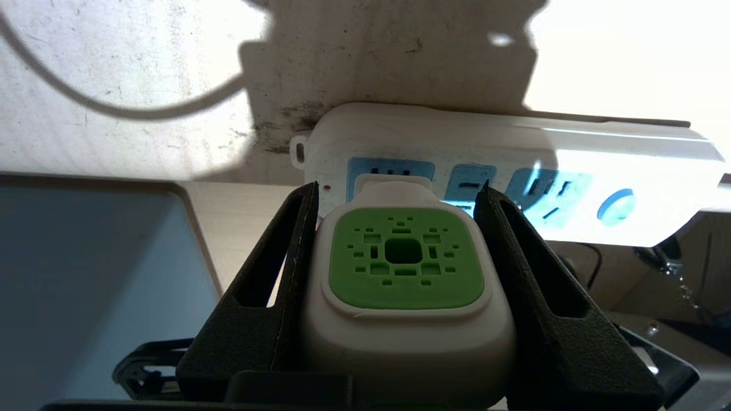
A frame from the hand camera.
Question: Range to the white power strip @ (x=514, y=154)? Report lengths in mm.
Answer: Its depth is about 139 mm.

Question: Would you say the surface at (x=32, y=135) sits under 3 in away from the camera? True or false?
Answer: False.

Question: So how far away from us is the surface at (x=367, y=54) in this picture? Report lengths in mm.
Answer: Roughly 142 mm.

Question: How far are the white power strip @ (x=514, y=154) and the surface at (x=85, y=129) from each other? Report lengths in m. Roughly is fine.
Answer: They're about 0.18 m apart.

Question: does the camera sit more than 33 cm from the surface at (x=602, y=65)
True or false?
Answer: False.

